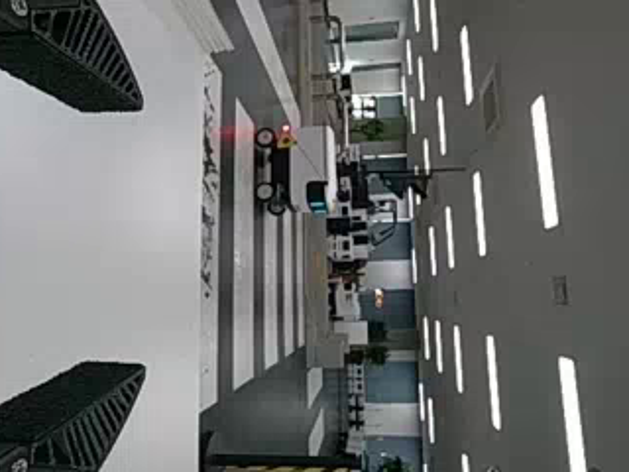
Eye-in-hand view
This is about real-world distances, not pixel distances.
spatial distance point [407, 136] to point [604, 219]: 31.0 feet
point [628, 394] observed depth: 9.6 feet
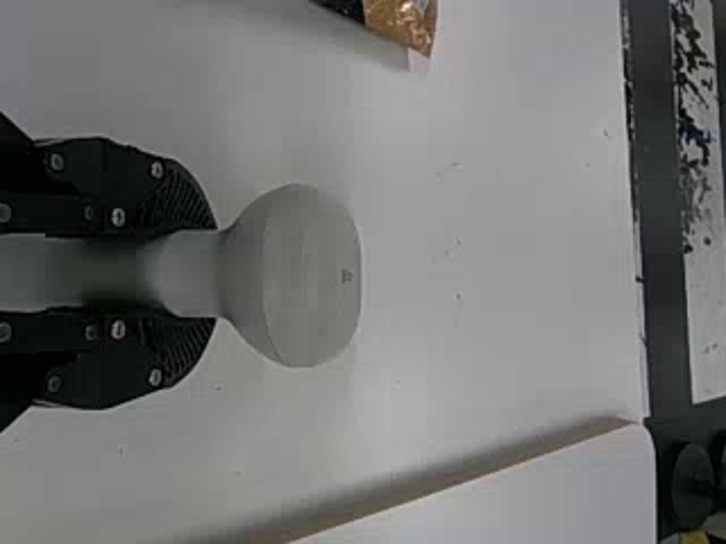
spatial distance point [477, 345] to point [228, 370]: 0.6 feet
point [477, 345] observed depth: 1.1 feet
